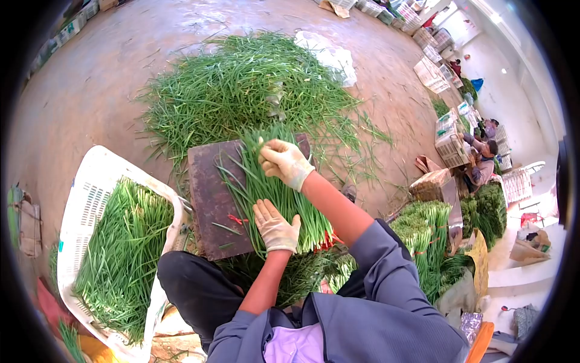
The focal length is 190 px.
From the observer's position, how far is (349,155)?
3.584 ft

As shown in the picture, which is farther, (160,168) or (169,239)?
(160,168)

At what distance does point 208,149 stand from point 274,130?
0.235 metres

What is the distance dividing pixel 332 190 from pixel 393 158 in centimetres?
111.5

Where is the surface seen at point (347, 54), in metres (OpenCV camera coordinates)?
(0.486, -1.049, 1.199)

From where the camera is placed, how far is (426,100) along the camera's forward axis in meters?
1.872

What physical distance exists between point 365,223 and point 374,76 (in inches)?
68.61

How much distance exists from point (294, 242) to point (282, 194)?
0.477ft

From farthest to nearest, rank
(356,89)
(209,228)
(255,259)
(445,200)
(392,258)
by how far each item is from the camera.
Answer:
(356,89), (445,200), (255,259), (209,228), (392,258)

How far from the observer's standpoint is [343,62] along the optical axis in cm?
119.2

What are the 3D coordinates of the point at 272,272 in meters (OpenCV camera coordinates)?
(-0.040, 0.228, 0.433)

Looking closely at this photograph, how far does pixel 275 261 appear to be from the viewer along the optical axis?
0.450 meters

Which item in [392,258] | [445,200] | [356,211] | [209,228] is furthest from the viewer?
[445,200]

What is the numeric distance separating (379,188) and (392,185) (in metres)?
0.145

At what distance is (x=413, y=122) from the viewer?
1554 mm

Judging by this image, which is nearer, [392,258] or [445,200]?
[392,258]

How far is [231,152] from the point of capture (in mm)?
590

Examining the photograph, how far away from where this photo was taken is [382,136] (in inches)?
49.59

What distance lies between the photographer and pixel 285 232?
19.77 inches

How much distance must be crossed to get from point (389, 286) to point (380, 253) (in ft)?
0.259

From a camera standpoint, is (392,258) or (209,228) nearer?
(392,258)

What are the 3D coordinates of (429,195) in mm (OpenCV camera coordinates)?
(993, 88, 1021)

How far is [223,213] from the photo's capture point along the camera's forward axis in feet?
1.753
